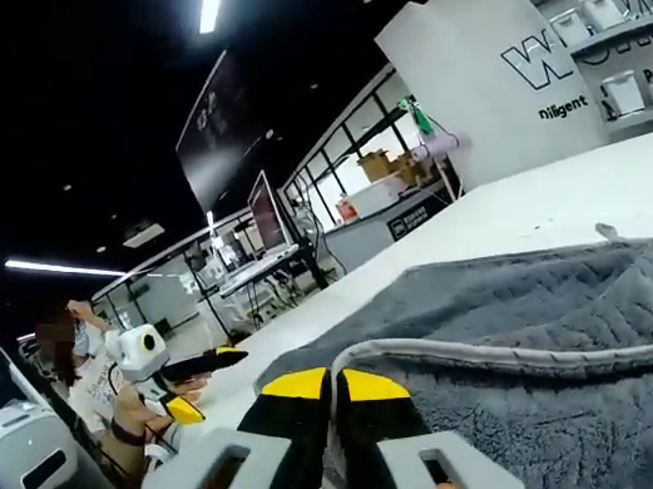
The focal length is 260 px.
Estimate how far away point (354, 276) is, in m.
0.647
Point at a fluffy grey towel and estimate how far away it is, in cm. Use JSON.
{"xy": [528, 365], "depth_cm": 12.8}
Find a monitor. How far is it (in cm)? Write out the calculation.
Location: (275, 235)
Edges: (255, 183), (278, 245)
Size in pixels = √((278 − 255)² + (245 − 183)²) = 66 px
Physical size ≈ 23.1 cm
Depth = focal length × physical size / size in pixels = 260 × 23.1 / 66 = 91.0 cm
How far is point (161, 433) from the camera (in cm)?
25.1
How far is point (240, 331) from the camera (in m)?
3.276
